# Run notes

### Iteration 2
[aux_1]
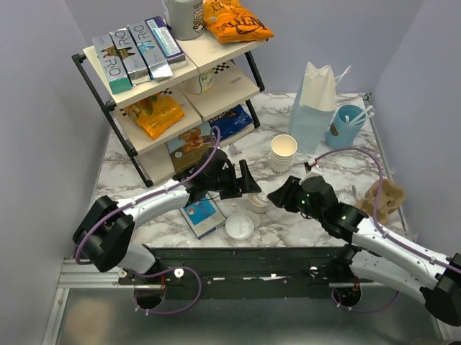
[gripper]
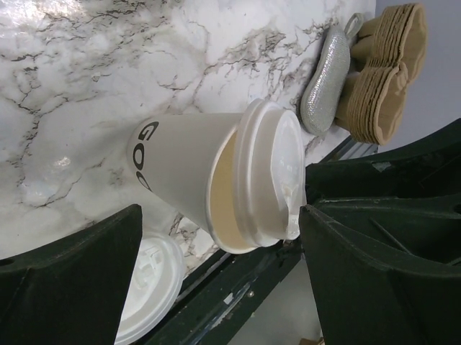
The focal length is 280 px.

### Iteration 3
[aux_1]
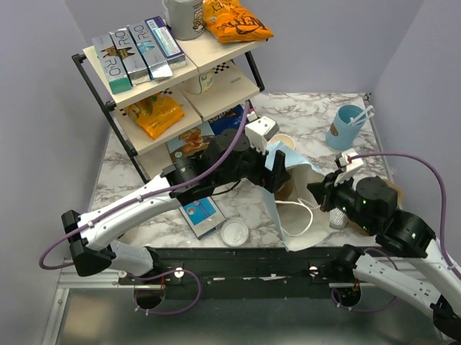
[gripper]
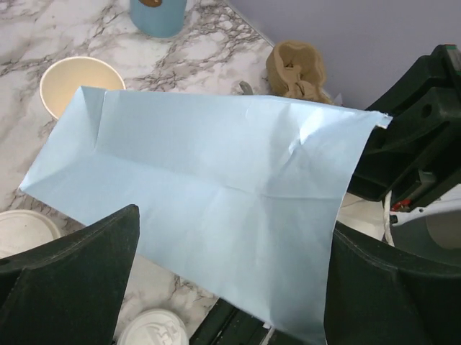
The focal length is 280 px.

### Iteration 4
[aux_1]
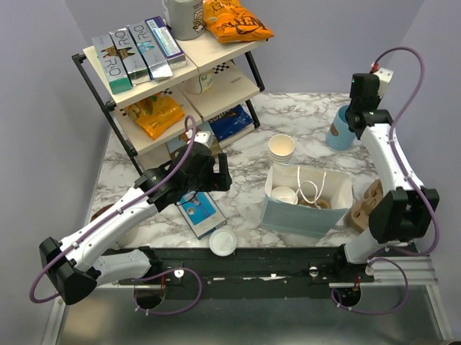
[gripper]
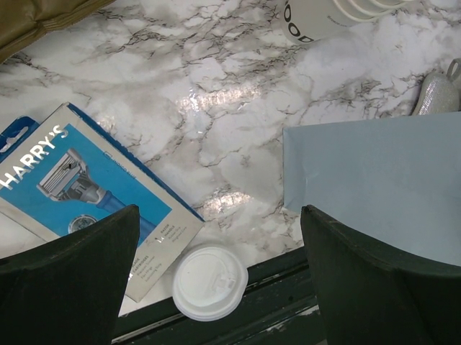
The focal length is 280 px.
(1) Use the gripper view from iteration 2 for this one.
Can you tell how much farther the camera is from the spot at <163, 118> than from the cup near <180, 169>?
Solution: Approx. 0.055 metres.
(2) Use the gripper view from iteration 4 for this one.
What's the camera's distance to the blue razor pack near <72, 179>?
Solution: Approx. 0.275 metres.
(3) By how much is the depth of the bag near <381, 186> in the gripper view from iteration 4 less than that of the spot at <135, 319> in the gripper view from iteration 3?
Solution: 0.175 metres.
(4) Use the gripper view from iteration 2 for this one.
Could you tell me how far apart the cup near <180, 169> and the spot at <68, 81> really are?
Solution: Approx. 0.097 metres.
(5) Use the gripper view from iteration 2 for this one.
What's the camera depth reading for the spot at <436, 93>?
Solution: Approx. 0.531 metres.
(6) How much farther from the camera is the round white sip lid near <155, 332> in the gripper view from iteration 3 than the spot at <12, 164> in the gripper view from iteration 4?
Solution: 0.144 metres.
